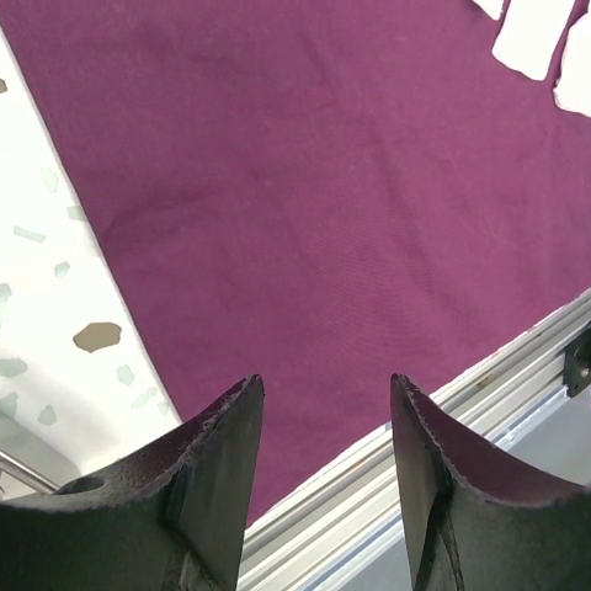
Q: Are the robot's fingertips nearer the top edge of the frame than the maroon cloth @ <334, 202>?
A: no
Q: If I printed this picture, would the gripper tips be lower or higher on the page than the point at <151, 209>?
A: lower
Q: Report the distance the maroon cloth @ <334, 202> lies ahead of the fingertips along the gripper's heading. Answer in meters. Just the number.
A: 0.125
